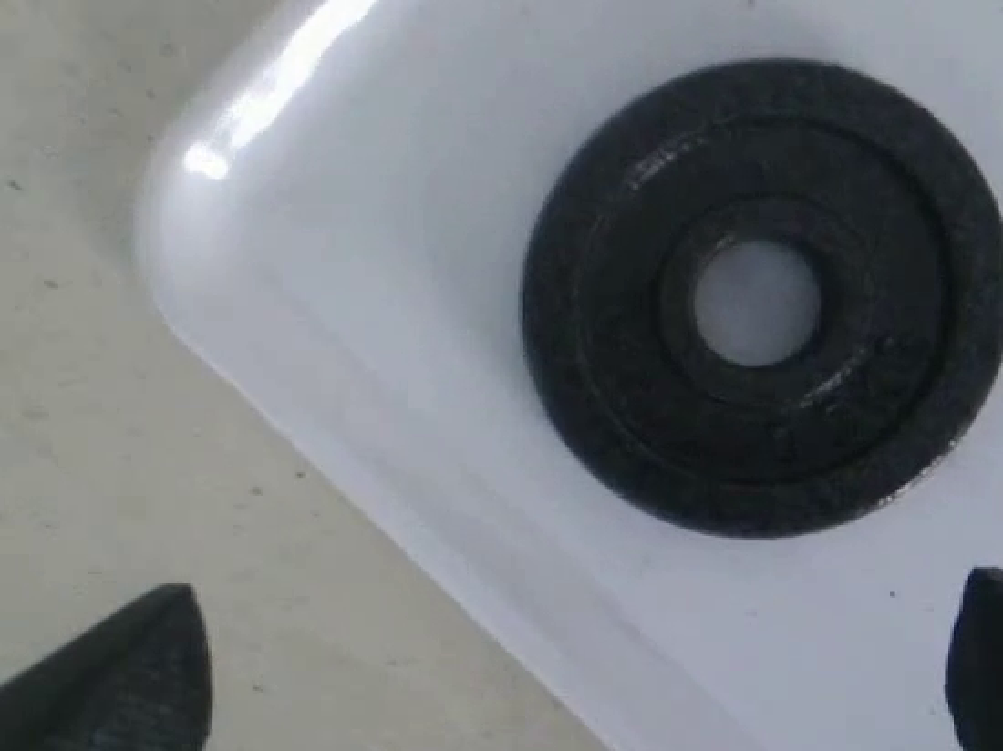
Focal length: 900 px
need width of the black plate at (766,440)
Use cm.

9.2 cm.

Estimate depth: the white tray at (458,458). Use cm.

18.8 cm.

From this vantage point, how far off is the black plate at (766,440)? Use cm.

17.2 cm.

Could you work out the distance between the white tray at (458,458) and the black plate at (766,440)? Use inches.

2.5 in.

